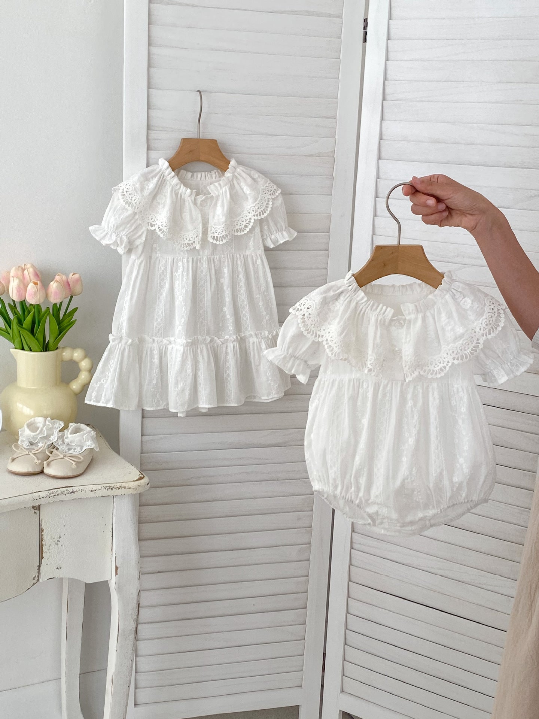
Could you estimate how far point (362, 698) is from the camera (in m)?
1.77

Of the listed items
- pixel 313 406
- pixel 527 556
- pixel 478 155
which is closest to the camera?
pixel 527 556

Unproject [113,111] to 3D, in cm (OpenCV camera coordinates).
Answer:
(-38, -60, 164)

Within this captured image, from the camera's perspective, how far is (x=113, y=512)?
54.5 inches

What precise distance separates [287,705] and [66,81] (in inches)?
67.6

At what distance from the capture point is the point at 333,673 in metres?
1.79

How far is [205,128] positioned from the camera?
1.54 m

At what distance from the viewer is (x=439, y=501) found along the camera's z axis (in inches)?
46.5

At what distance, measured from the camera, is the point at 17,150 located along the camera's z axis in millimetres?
1576

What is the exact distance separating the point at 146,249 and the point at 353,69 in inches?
25.7

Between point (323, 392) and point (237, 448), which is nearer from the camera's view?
point (323, 392)

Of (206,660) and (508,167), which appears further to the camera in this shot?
(206,660)

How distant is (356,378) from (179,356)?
1.52ft

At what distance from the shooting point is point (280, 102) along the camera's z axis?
1.57 metres

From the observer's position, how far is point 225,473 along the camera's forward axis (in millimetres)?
1711

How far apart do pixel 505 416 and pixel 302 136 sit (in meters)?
0.81

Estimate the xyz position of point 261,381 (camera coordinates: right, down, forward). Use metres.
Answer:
(-0.02, 0.05, 1.59)

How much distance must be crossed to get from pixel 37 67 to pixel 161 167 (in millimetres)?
395

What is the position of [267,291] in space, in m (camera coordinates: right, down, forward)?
(-0.01, -0.16, 1.59)

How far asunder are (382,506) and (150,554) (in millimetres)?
746

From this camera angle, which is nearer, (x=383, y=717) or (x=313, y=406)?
(x=313, y=406)

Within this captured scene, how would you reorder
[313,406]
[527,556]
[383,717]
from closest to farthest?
[527,556] < [313,406] < [383,717]

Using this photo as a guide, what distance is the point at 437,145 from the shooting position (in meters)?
1.50
